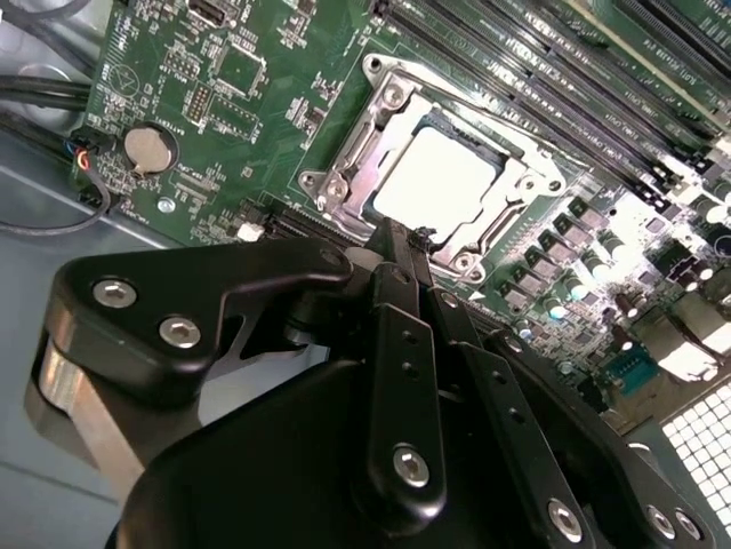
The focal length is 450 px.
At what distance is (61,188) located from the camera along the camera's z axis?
0.21 m

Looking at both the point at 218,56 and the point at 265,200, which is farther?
the point at 265,200

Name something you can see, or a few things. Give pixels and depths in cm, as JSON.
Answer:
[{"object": "cpu cover", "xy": [342, 172], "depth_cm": 19.5}]

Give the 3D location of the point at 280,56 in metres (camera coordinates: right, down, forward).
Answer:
(-0.033, -0.085, 0.177)

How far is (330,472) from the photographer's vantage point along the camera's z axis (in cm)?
6.4

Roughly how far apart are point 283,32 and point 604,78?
0.412 ft

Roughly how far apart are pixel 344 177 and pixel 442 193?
0.04 meters

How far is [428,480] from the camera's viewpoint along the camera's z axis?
0.204ft

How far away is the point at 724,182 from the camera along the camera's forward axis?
196mm

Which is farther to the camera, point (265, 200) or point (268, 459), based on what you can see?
point (265, 200)

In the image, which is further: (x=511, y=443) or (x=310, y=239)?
(x=310, y=239)

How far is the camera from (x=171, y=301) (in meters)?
0.07

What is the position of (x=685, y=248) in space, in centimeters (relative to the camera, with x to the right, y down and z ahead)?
(15.0, -1.1, 20.8)

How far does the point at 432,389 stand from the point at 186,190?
170mm

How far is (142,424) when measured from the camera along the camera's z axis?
0.216 ft

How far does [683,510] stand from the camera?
83 millimetres

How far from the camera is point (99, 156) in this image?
20.0cm

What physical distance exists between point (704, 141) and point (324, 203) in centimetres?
15.8
